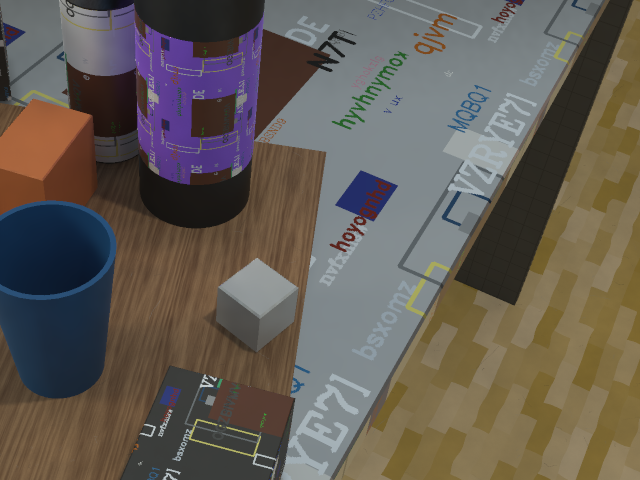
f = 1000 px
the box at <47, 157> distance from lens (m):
0.607
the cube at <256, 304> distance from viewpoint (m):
0.584
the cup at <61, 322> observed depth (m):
0.506
